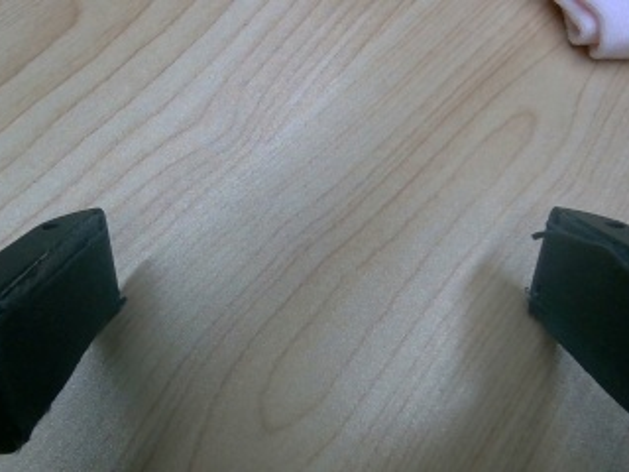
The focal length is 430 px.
Find the distance between the spot at (350, 390) and the camera. (Unit: inches) Tell me briefly.
Answer:
Depth: 3.5 in.
If you measured straight from the spot at (343, 264) to the spot at (474, 242) with a ruler, what would you get? (Unit: inches) Tell me briefly.
Answer:
About 1.3 in, straight-line.
What is the distance between the camera and the spot at (291, 449)? (Unit: inches) Tell me briefly.
Answer:
Approximately 3.4 in.
depth from camera for the spot at (343, 264)
(Unit: inches) Tell me briefly.
Answer:
The spot at (343, 264) sits about 3.9 in away.
Checking: how far is the spot at (614, 209) from my camera right now? (Unit: inches) Tell me briefly.
Answer:
That's 4.3 in.
Can you tell how far the spot at (238, 423) is from the camera? (Unit: inches) Tell me briefly.
Answer:
Somewhere near 3.4 in.
Tell me the distance between the camera and the spot at (372, 107). (Unit: inches) Tell me briefly.
Answer:
4.6 in, roughly.
I'd like the distance from the camera to the spot at (474, 242). (Unit: inches) Tell me briefly.
Answer:
Around 4.1 in.
